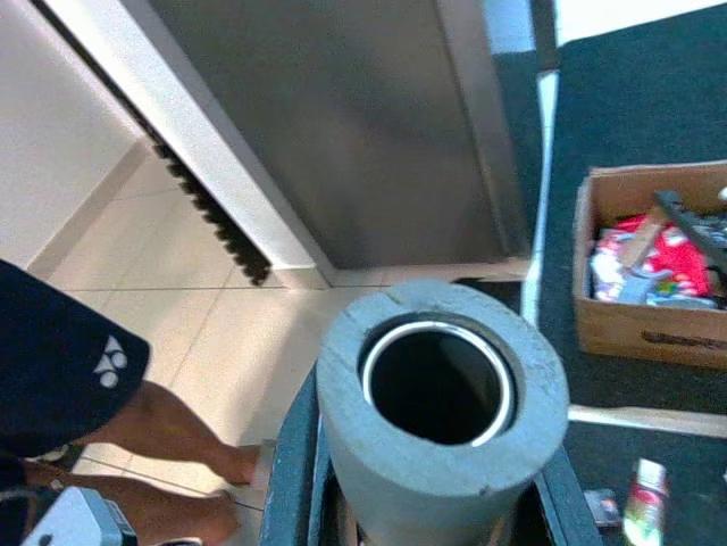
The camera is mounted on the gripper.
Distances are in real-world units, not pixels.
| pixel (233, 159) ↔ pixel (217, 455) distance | 60.1cm |
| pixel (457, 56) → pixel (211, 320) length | 101.1cm |
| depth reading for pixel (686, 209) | 80.4cm |
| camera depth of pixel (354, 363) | 6.1cm |
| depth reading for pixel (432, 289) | 7.1cm |
